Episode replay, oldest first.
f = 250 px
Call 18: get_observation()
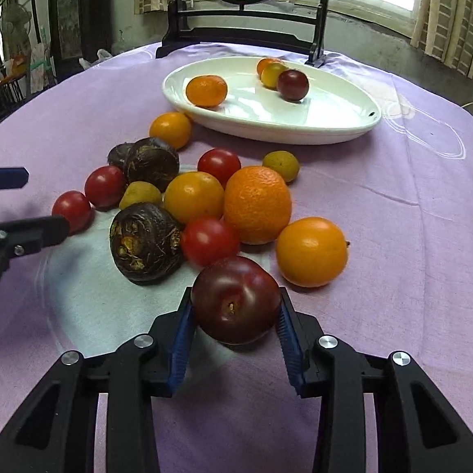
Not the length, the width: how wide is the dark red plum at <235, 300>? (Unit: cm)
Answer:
It measures about 3.6 centimeters.
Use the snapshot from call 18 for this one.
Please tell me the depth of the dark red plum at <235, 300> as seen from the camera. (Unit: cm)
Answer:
That's 9.4 centimeters.
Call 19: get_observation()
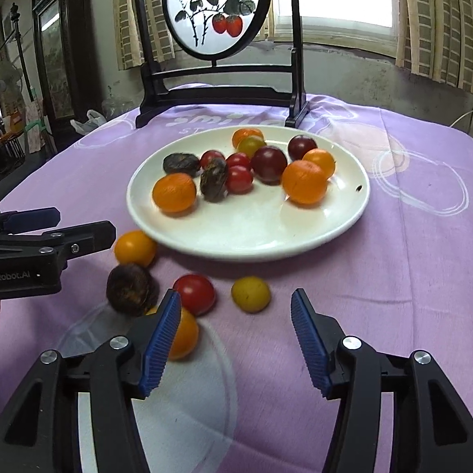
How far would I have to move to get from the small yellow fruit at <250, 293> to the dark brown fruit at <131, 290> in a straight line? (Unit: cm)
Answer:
About 8.8 centimeters.
